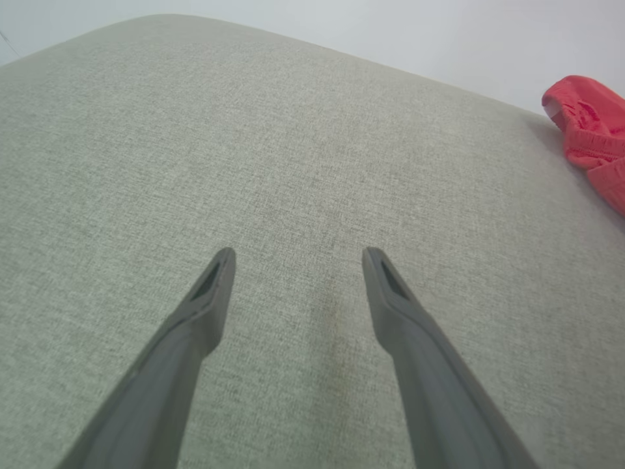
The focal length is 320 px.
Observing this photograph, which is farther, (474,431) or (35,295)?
(35,295)

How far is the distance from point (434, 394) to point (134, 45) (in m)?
0.348

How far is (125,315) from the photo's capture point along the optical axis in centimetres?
12.5

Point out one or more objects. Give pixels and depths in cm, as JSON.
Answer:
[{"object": "cushion", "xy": [138, 130], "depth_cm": 18.8}]

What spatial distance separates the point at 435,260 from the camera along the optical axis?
0.166 metres

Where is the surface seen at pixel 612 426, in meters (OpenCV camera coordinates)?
(0.131, 0.084, 0.132)

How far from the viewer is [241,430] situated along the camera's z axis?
4.38 inches

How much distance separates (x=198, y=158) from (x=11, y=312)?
115 mm

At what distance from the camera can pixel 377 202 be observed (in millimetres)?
184

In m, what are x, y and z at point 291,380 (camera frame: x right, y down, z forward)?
(-0.008, 0.059, 0.123)

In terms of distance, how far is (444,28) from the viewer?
48.4cm

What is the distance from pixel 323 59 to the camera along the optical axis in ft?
1.085

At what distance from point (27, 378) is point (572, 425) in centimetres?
22.2

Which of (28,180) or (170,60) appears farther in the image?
(170,60)

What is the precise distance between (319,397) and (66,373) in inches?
3.87

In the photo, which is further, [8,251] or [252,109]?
[252,109]

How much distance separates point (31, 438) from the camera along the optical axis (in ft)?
0.324

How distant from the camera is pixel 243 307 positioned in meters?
0.134
